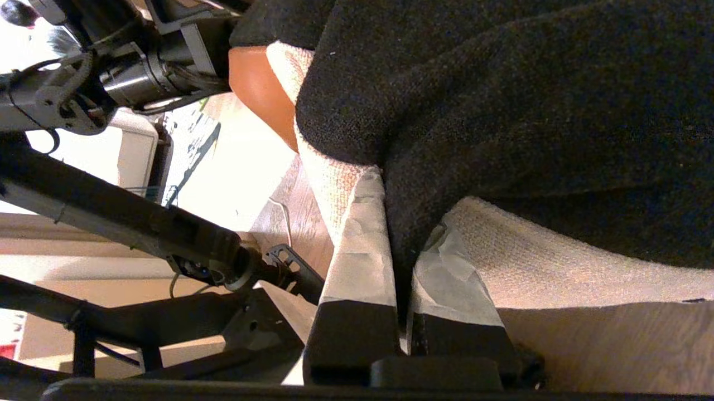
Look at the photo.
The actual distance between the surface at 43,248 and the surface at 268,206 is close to 83 cm.
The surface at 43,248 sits 119 cm from the camera.
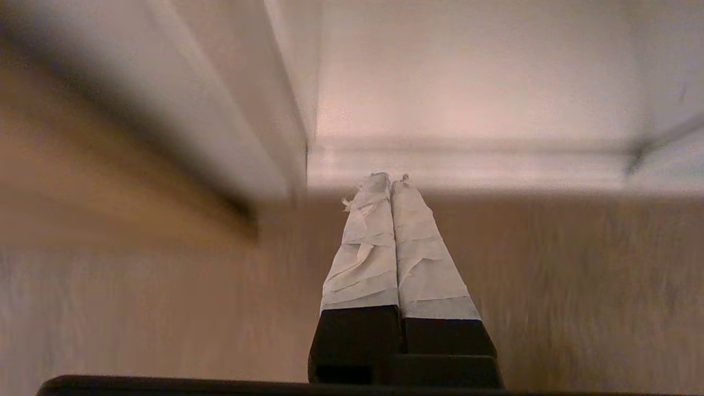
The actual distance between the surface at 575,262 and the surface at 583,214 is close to 12 cm.
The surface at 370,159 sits 81 cm from the camera.
